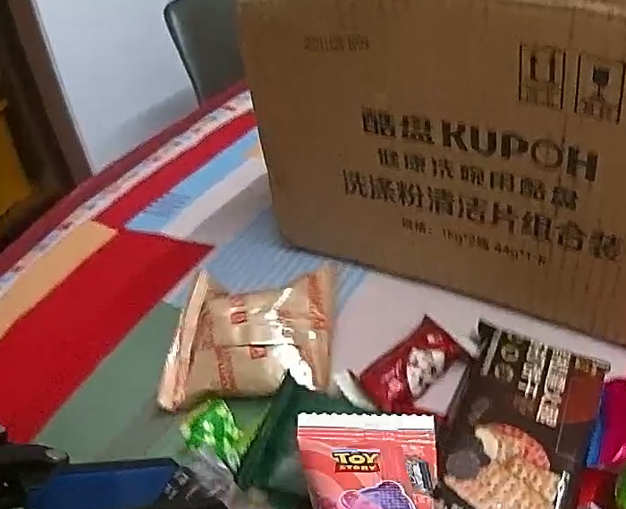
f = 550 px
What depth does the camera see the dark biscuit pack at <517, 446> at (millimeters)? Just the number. 177
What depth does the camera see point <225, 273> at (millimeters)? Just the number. 328
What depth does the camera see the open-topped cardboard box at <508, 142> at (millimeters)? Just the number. 207
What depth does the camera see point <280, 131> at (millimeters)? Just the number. 278
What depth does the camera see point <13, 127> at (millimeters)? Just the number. 1051
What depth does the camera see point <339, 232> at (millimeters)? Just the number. 297
